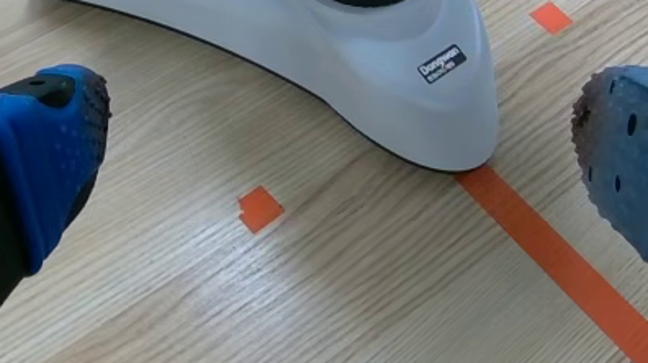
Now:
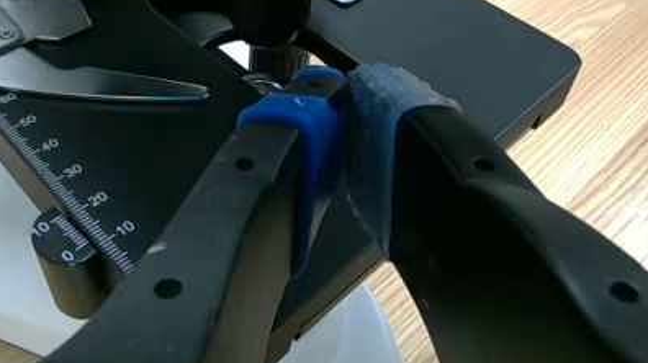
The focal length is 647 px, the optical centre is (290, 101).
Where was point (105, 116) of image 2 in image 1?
out of view
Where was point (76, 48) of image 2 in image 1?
out of view
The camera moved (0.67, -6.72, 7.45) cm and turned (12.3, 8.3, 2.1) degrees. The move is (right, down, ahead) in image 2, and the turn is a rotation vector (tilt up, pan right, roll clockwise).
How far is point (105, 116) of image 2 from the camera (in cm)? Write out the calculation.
In image 1: out of view, so can't triangulate
Depth by eye ≈ 15.2 cm
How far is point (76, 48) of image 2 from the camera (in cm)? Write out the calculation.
In image 1: out of view, so can't triangulate
Depth by eye ≈ 17.0 cm
